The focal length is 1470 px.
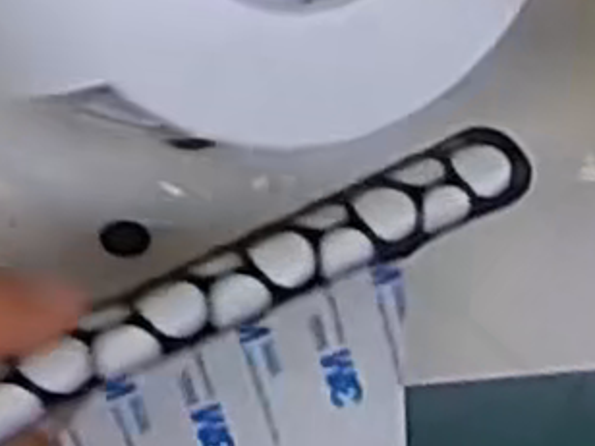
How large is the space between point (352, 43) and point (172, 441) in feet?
0.346

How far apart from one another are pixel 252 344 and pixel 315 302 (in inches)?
0.59

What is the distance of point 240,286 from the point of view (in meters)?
0.218

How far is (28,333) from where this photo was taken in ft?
0.670

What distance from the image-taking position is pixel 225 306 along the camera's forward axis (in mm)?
217

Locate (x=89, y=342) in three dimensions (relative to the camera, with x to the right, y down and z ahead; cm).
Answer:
(-2.9, 1.7, 20.8)

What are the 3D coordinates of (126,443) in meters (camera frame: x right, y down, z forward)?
(-0.034, 0.043, 0.291)

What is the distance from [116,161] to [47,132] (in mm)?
15

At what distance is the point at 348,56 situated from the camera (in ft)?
0.727

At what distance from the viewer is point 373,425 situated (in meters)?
0.299

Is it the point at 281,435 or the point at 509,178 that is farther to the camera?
the point at 281,435

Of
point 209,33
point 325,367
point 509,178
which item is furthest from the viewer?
point 325,367

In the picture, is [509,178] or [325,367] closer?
[509,178]

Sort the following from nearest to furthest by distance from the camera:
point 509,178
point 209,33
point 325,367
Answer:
point 209,33
point 509,178
point 325,367

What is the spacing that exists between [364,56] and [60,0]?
4.7cm

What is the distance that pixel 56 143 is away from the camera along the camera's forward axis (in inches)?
11.51

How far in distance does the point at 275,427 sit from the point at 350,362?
0.066 ft

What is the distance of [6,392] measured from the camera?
202mm

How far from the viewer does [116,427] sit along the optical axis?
289 millimetres

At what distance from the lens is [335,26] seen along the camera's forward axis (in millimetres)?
220

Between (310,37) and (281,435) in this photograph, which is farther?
(281,435)

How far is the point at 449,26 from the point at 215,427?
4.12 inches

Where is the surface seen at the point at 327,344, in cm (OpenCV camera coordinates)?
(0.6, 2.4, 29.3)
